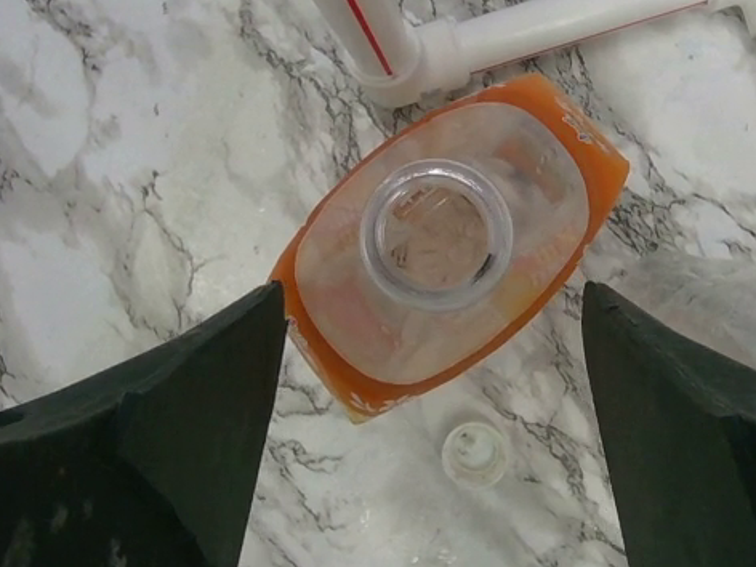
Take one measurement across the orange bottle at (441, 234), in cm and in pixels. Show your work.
Physical size ≈ 6.0 cm
Opposite edges: (371, 153), (522, 328)
Size in pixels = sqrt((522 - 371)^2 + (328 - 153)^2) = 231 px
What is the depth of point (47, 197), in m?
0.320
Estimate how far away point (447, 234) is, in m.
0.124
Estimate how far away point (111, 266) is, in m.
0.315
